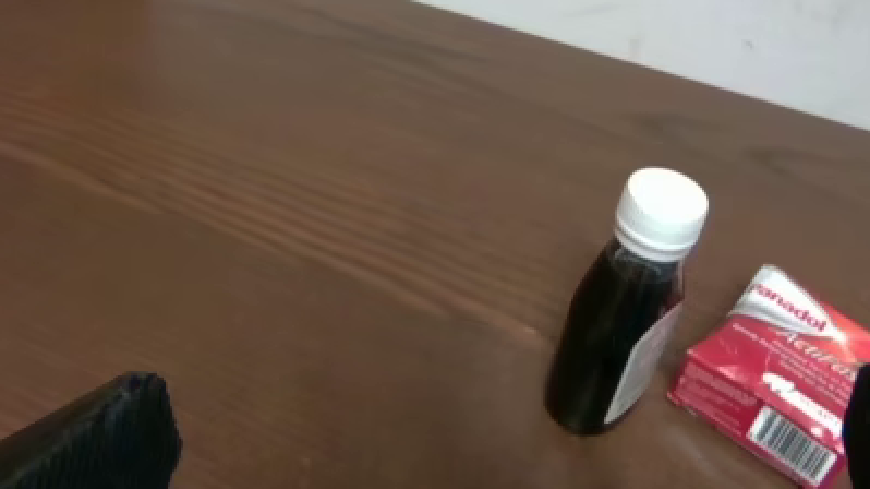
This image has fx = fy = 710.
Q: Does the white cap at pixel (659, 217) lie on the left-hand or right-hand side of the gripper? Tell me briefly.
A: That's right.
Q: does the red box at pixel (766, 378) fall within 9.6cm of gripper tips
Reply YES or NO.
A: NO.
Q: 20cm forward along the gripper axis — would that still leave it short of the white cap at pixel (659, 217)? Reply YES or NO.
A: NO.
